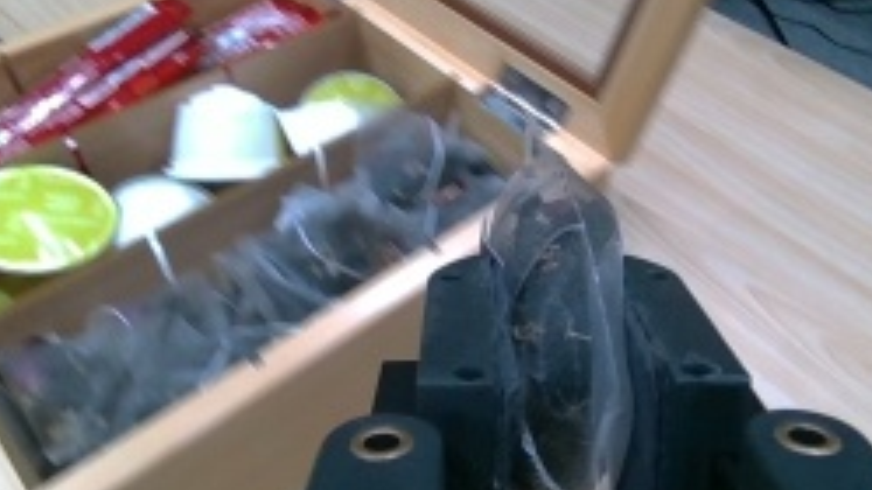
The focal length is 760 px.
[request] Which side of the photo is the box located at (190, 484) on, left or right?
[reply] left
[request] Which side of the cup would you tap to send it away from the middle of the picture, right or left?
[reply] right
